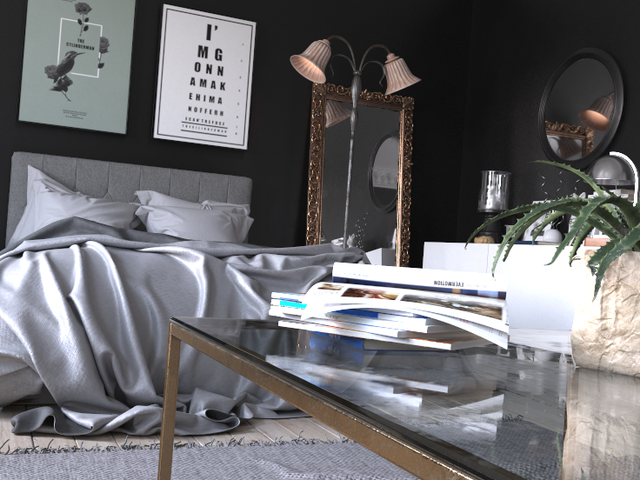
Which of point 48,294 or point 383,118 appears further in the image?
point 383,118

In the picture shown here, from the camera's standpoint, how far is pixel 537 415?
81 cm

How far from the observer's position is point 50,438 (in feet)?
9.05

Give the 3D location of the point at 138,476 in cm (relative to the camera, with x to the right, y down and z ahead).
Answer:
(-55, 72, 236)

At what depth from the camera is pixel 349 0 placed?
676 cm

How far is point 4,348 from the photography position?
3.03 m

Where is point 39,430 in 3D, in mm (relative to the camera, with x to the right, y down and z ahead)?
(-1006, 683, 2800)

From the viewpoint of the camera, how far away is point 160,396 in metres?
3.29

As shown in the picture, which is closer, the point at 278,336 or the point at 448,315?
the point at 448,315

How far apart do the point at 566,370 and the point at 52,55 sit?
5399mm

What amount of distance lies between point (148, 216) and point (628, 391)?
4903mm

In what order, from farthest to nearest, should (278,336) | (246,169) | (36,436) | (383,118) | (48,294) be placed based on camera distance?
(383,118) → (246,169) → (48,294) → (36,436) → (278,336)

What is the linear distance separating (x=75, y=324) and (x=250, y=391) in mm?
814

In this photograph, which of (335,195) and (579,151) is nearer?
(579,151)

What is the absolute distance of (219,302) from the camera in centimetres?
350

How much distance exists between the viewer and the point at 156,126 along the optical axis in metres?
6.08

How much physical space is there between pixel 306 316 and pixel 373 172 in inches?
222

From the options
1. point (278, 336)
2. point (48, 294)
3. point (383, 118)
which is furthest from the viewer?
point (383, 118)

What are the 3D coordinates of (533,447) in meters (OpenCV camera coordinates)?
(0.19, 0.18, 0.66)

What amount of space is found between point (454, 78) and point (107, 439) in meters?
5.33

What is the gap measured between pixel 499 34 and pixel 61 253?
4.72 meters

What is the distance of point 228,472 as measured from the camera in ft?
8.05

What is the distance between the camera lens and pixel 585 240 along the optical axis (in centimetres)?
468
